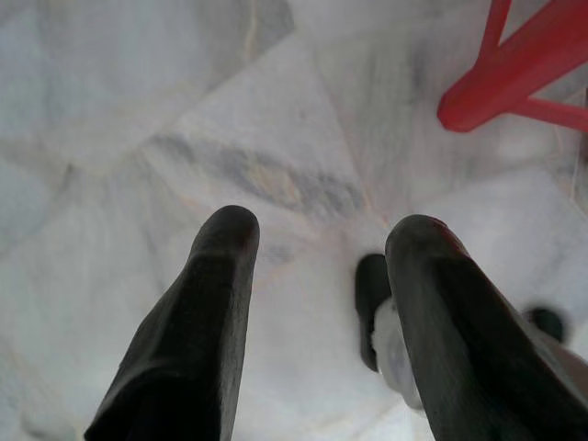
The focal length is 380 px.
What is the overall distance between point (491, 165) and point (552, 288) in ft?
0.801

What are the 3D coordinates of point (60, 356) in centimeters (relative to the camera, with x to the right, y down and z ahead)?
(-42.2, 24.7, 66.2)

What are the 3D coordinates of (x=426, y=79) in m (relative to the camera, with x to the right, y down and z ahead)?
(0.239, -0.256, 0.674)

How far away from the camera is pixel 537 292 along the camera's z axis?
2.153 feet

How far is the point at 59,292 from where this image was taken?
0.666 metres

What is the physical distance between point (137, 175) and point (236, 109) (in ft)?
0.706

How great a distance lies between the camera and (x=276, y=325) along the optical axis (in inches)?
25.67

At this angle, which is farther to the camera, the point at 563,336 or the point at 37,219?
the point at 37,219

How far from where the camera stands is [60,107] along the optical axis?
680 mm

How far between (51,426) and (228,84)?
0.690 m

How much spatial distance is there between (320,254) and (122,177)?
383mm

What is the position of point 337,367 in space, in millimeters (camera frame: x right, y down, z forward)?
(73, 258, 648)

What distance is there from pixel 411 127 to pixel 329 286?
32.1 centimetres

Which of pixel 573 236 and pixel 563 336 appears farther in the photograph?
pixel 573 236

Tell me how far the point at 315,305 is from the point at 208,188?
0.282 meters

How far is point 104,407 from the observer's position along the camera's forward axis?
55 millimetres

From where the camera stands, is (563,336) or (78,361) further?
(78,361)

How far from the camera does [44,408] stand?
659mm

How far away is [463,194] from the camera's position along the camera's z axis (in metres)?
0.663

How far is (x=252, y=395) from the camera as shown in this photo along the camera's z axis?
64.6cm

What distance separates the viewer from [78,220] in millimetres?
670
